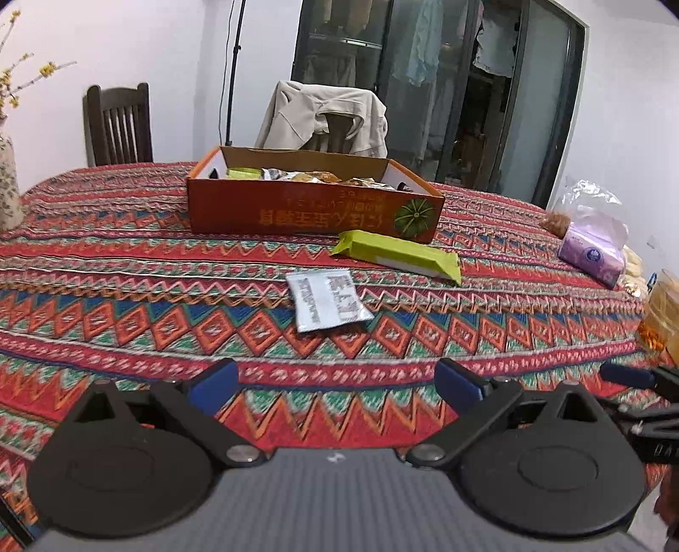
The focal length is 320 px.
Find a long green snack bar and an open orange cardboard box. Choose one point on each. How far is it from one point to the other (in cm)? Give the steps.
Long green snack bar: at (397, 255), depth ≈ 35.0 cm
Open orange cardboard box: at (314, 212), depth ≈ 37.6 cm
Offset across the image ≈ 10.9 cm
Depth offset = 37.6 - 35.0 = 2.6 cm
Straight-line distance = sqrt(offset across the image^2 + depth offset^2) = sqrt(10.9^2 + 2.6^2) = 11.2 cm
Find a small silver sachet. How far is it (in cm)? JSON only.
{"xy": [327, 299], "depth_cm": 27.1}
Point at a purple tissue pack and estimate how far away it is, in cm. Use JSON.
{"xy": [594, 251], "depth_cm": 43.5}
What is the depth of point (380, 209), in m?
0.389
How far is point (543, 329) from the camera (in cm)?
29.5
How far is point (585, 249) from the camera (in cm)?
44.6
